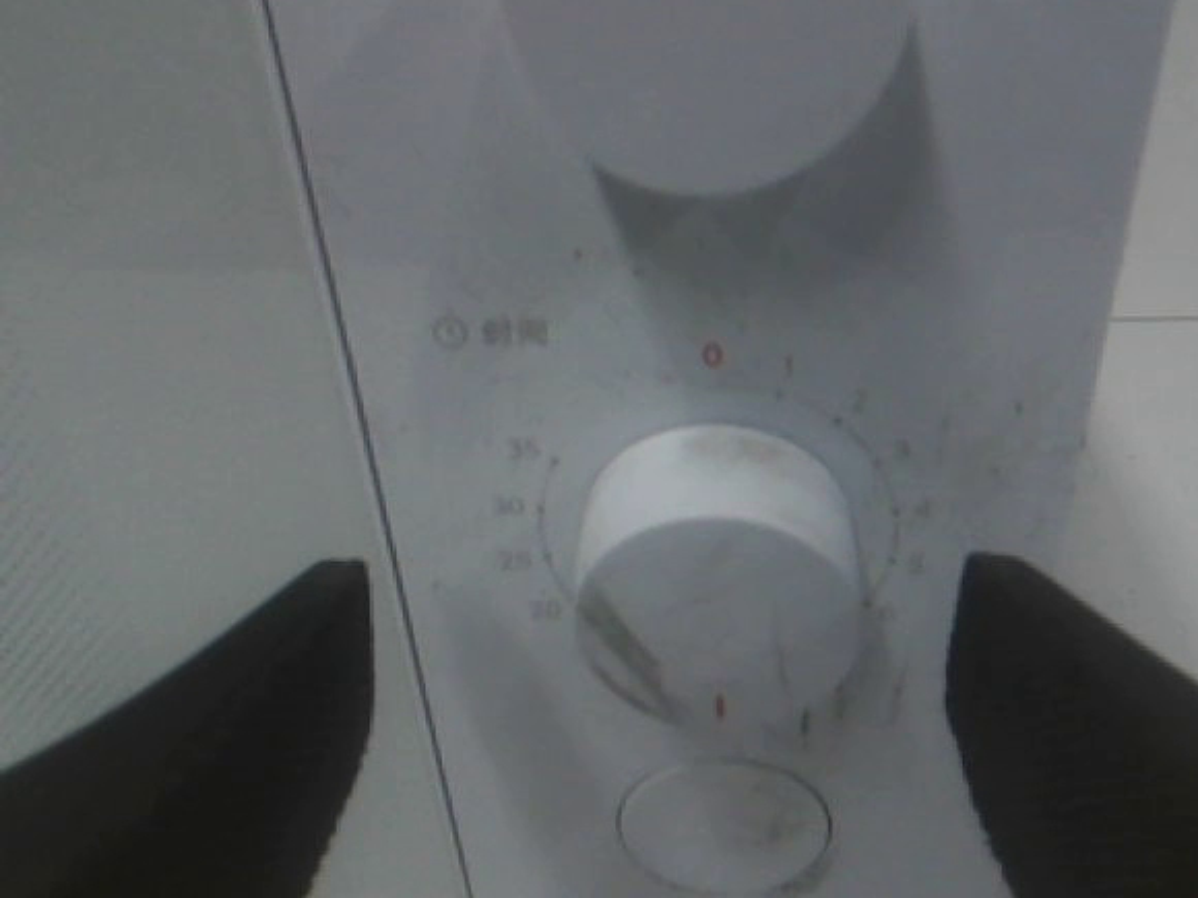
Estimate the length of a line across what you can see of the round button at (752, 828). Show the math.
Physical span ≈ 3.5 cm
Edges: (618, 828), (829, 828)
Span in pixels = 829 - 618 = 211 px
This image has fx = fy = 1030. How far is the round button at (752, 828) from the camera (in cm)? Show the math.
Distance = focal length * physical span / span in pixels = 1030 * 3.5 / 211 = 17.1 cm
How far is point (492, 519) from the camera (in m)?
0.141
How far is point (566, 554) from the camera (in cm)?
14.3
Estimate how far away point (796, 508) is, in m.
0.124
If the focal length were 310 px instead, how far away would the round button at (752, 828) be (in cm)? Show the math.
Distance = focal length * physical span / span in pixels = 310 * 3.5 / 211 = 5.1 cm
